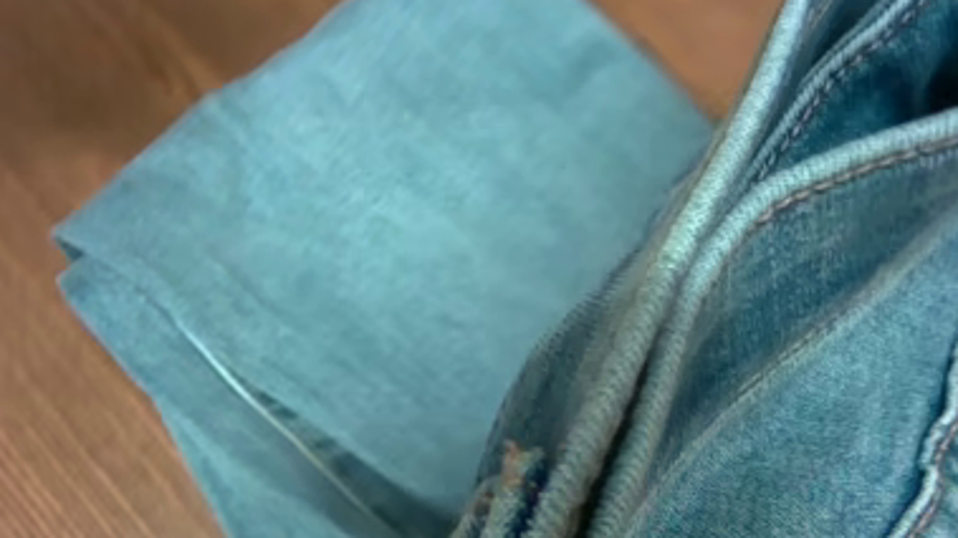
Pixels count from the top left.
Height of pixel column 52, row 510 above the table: 0 mm.
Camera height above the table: 265 mm.
